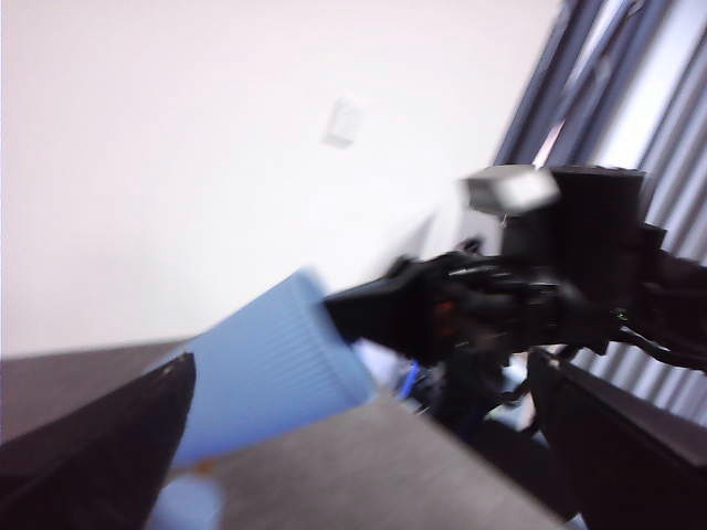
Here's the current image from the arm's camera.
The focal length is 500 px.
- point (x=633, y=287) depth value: 30 cm
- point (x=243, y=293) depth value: 106 cm
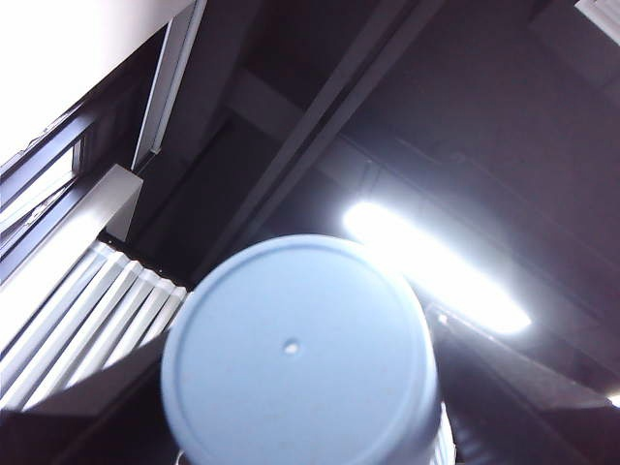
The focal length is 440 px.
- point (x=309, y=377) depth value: 9 cm
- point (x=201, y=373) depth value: 10 cm
